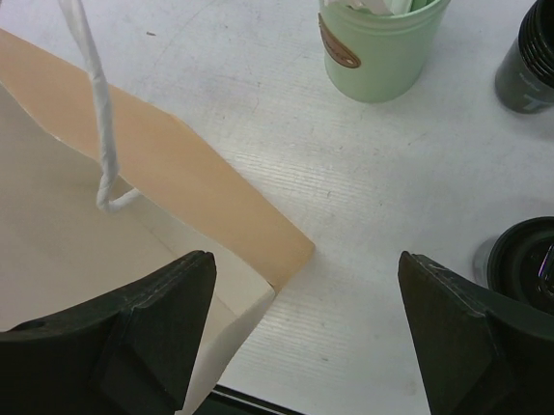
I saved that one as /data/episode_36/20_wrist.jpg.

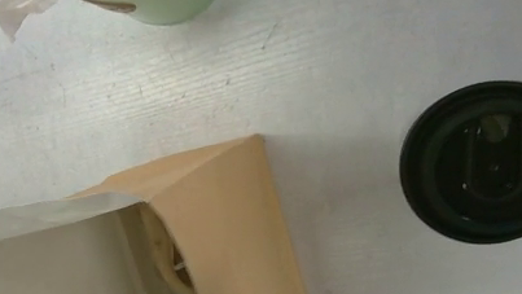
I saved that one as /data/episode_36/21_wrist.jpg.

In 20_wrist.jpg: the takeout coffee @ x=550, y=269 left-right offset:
right by 176 mm
